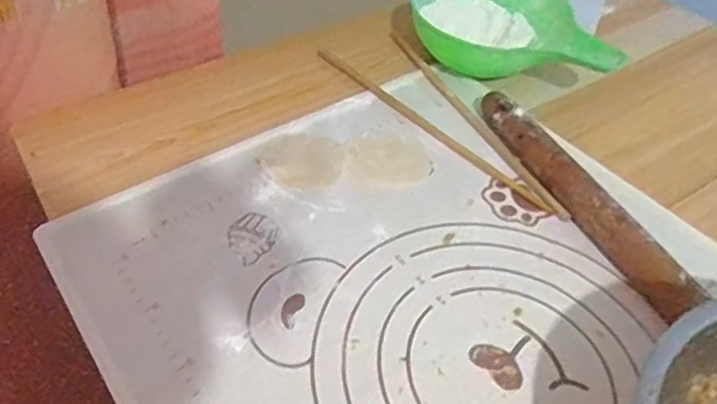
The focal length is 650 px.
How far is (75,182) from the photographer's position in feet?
1.56

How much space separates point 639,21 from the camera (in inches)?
28.34

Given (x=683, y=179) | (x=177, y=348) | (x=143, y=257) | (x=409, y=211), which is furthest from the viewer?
(x=683, y=179)

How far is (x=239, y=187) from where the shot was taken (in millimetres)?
490

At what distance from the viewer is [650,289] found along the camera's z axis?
443mm

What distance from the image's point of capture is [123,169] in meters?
0.49

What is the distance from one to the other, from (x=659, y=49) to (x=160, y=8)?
0.51 m

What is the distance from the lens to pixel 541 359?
41.3 cm

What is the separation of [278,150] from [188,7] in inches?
8.65

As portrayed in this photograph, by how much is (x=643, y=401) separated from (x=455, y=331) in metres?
0.13

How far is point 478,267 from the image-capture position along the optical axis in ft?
1.50

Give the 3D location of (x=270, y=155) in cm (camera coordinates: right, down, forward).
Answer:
(-7.1, -3.7, 51.2)

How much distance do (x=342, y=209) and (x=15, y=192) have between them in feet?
0.96

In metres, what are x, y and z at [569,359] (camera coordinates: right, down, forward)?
(0.127, 0.095, 0.415)

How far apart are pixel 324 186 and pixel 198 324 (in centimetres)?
14.7

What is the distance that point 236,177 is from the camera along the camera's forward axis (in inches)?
19.61

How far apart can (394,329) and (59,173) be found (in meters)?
0.28

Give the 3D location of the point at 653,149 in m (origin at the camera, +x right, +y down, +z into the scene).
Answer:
(0.246, -0.045, 0.565)

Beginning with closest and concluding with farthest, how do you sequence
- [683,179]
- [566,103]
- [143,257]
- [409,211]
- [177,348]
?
1. [177,348]
2. [143,257]
3. [409,211]
4. [683,179]
5. [566,103]

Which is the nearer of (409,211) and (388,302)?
(388,302)

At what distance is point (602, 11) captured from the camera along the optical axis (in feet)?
2.39

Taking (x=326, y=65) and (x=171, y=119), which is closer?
(x=171, y=119)
